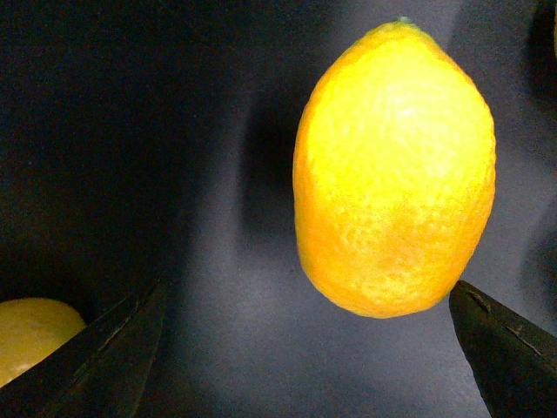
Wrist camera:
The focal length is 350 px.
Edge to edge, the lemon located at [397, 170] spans 5.0 centimetres.
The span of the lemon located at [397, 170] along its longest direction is 7.7 centimetres.
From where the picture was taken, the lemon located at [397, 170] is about 8.0 centimetres away.
